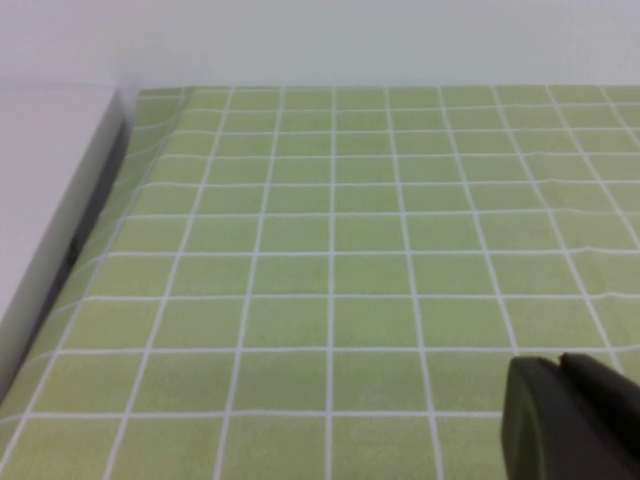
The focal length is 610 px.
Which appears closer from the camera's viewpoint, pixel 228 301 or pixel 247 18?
pixel 228 301

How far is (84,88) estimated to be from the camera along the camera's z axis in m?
0.647

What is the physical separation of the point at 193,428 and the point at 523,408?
0.233m

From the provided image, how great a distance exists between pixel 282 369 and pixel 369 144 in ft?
0.870

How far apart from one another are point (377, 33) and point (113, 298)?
37.2 cm

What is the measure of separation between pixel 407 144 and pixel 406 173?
49 millimetres

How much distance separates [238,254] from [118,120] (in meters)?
0.305

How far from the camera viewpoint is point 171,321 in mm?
365

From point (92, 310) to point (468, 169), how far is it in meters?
0.306

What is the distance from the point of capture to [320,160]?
1.692 ft

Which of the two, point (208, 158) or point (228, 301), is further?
point (208, 158)

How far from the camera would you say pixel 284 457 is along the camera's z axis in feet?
0.949

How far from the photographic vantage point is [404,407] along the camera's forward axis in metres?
0.310

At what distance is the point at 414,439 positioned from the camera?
296 mm

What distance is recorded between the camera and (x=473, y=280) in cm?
38.9

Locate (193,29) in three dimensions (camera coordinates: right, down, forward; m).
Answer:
(-0.126, -0.213, 0.601)

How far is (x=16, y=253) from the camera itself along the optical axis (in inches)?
16.90

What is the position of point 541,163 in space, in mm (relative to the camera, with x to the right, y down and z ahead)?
(180, -68, 504)

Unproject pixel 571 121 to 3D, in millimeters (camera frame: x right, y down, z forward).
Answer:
(227, -114, 559)

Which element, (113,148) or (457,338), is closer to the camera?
(457,338)

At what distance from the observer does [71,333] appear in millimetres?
359

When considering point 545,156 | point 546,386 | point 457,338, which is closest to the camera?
point 546,386

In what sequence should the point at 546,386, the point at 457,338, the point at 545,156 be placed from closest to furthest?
1. the point at 546,386
2. the point at 457,338
3. the point at 545,156
